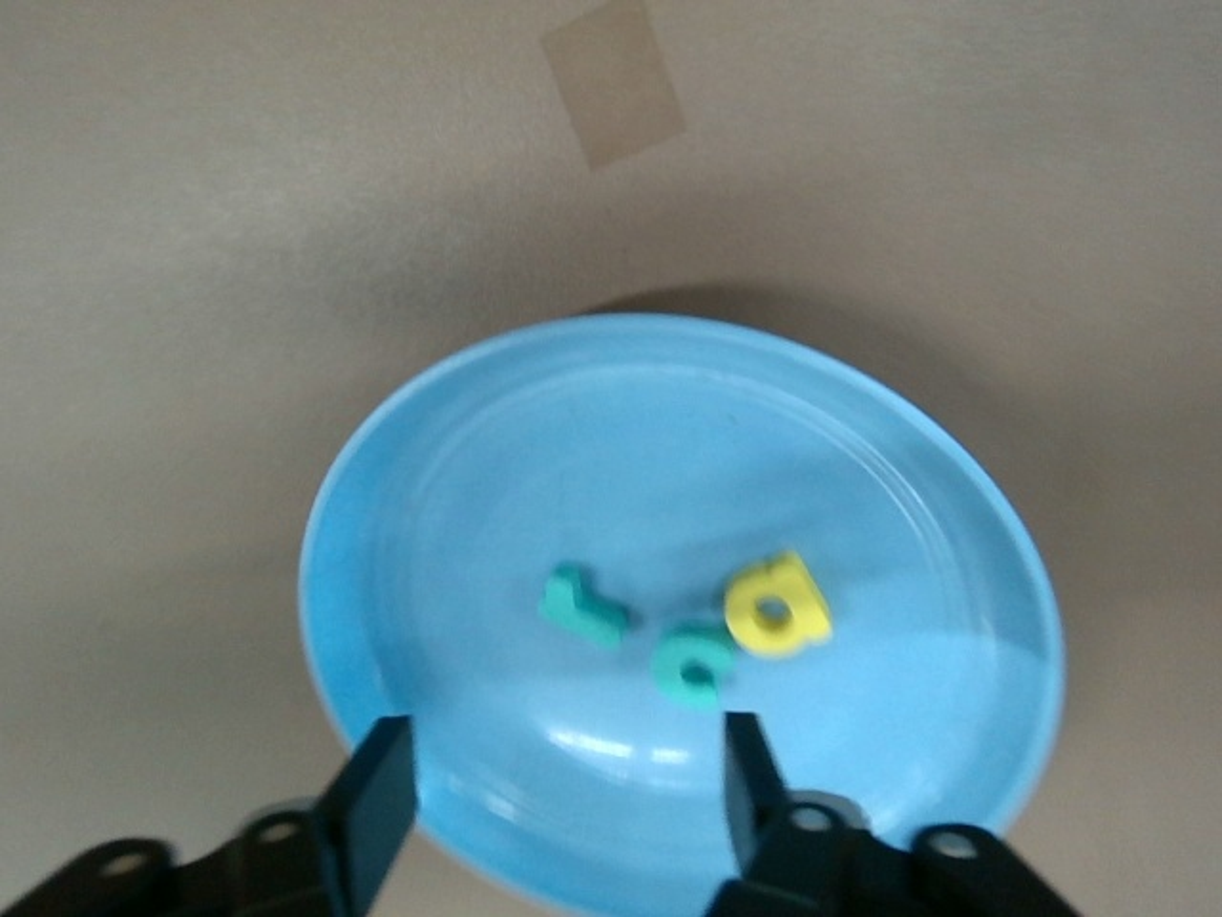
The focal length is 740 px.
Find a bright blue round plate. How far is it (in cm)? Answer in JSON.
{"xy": [919, 478], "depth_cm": 17.2}
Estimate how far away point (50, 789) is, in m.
0.31
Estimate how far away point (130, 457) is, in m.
0.23
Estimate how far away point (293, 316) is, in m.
0.20
